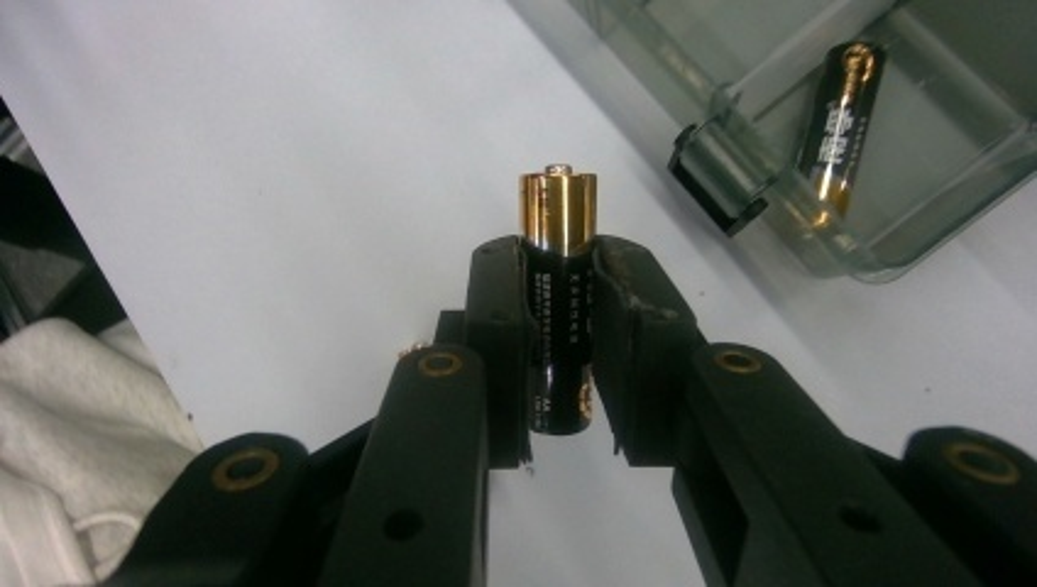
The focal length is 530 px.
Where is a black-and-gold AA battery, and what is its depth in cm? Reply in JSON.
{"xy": [847, 89], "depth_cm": 13.2}
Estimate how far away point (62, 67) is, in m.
0.206
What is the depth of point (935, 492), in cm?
5.4
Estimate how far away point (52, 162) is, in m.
0.204
